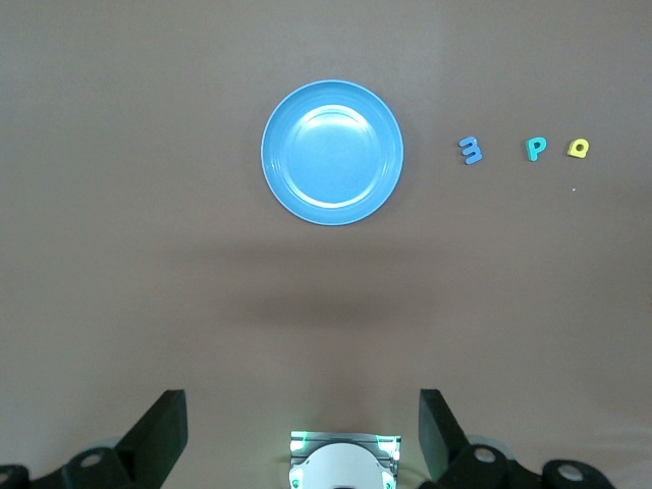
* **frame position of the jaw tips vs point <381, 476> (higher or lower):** higher
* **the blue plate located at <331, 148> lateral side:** right
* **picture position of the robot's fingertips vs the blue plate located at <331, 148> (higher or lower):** lower
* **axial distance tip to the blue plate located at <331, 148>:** 16 inches
